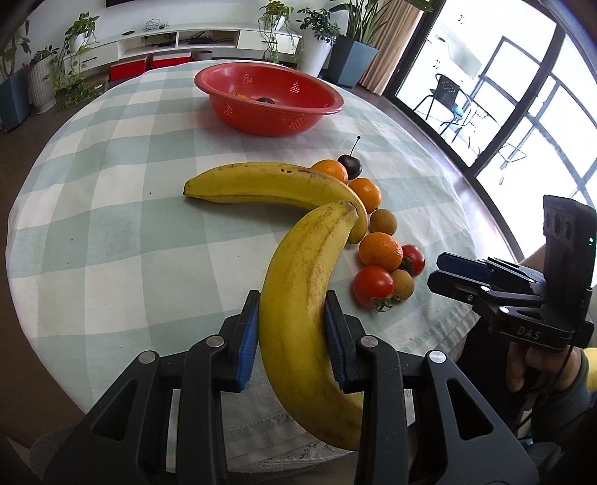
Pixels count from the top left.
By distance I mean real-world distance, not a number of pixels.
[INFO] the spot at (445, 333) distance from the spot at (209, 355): 8.2 inches.
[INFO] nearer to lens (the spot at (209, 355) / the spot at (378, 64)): The spot at (209, 355).
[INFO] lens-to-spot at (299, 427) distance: 4.3 inches.
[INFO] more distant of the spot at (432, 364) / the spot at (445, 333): The spot at (445, 333).
